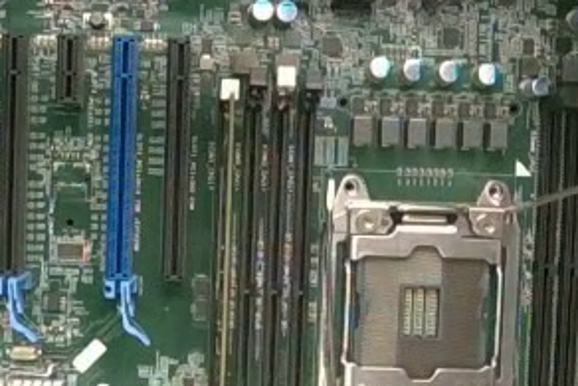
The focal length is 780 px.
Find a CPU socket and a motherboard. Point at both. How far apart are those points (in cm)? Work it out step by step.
CPU socket: at (422, 288), depth ≈ 29.9 cm
Motherboard: at (242, 167), depth ≈ 29.6 cm
Offset across the image ≈ 8.3 cm
Depth offset = 29.9 - 29.6 = 0.3 cm
Distance = √(offset across the image² + depth offset²) = √(8.3² + 0.3²) = 8.3 cm
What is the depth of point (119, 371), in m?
0.300
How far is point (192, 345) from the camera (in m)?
0.300
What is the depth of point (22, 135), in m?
0.293
